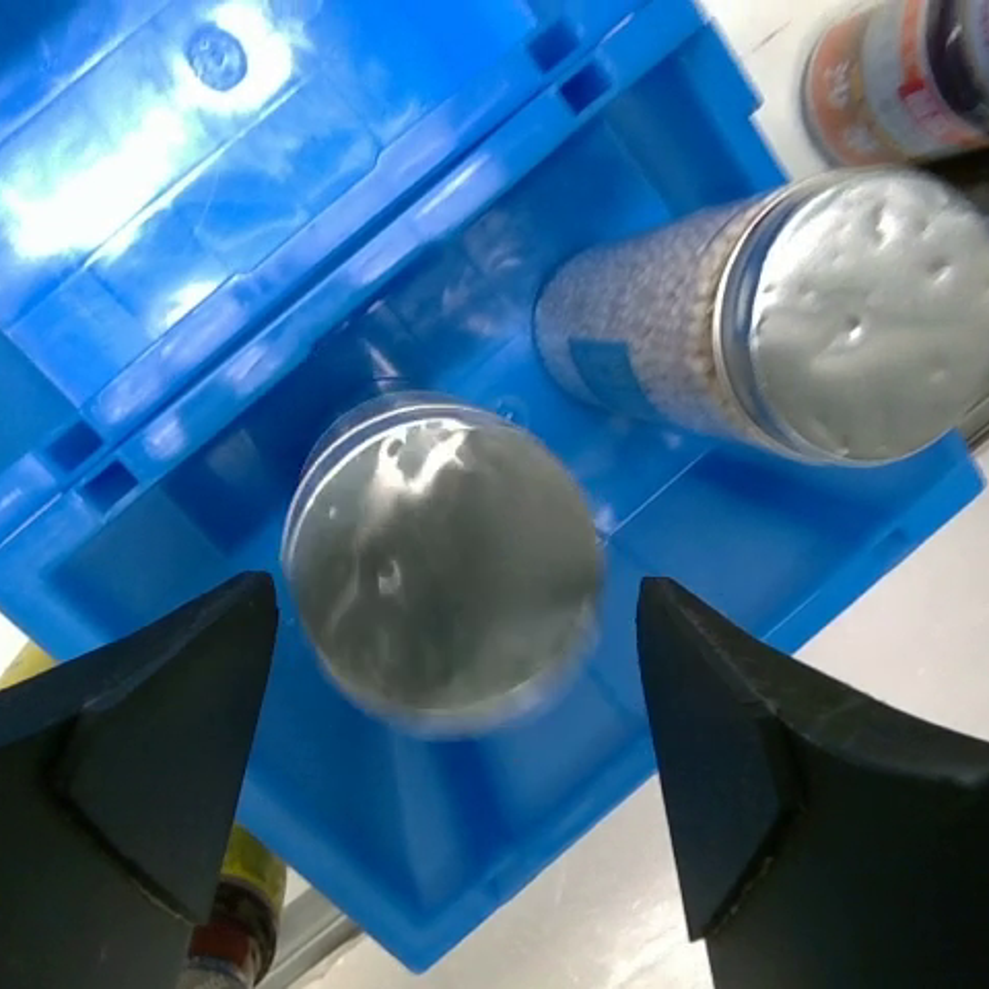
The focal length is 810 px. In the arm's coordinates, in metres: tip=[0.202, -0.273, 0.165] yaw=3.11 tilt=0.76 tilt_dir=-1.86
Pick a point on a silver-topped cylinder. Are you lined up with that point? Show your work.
Silver-topped cylinder: pixel (819, 320)
Where the gripper would land if it went straight down: (446, 585)
Error right in the picture ≈ 0.070 m
Error up in the picture ≈ 0.050 m
Picture right, in the arm's axes = (cos(yaw), sin(yaw)) = (cos(3.11), sin(3.11)) = (-1.000, 0.032)
Picture up, in the arm's axes = (-sin(yaw), cos(yaw)) = (-0.032, -1.000)
Move = error right × picture right + error up × picture up = 0.070 × (-1.000, 0.032) + 0.050 × (-0.032, -1.000) = (-0.072, -0.048) m
Target = tip + move = (0.202, -0.273) + (-0.072, -0.048) = (0.130, -0.321) m
Length of the move = √((-0.072)² + (-0.048)²) = 0.087 m
Lined up (within 0.02 m)? 0.087 ≥ 0.02, so no
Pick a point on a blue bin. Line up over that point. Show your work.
Blue bin: pixel (421, 833)
Where the gripper would land if it went straight down: (446, 585)
Error right in the picture ≈ 0.005 m (measured parallel to the ground, though from here the point appears left of the landing spot)
Error up in the picture ≈ -0.096 m
Picture right, in the arm's axes = (cos(yaw), sin(yaw)) = (cos(3.11), sin(3.11)) = (-1.000, 0.032)
Picture up, in the arm's axes = (-sin(yaw), cos(yaw)) = (-0.032, -1.000)
Move = error right × picture right + error up × picture up = 0.005 × (-1.000, 0.032) + (-0.096) × (-0.032, -1.000) = (-0.002, 0.096) m
Target = tip + move = (0.202, -0.273) + (-0.002, 0.096) = (0.200, -0.177) m
Length of the move = √((-0.002)² + 0.096²) = 0.096 m
Lined up before the move (within 0.02 m)? 0.096 ≥ 0.02, so no
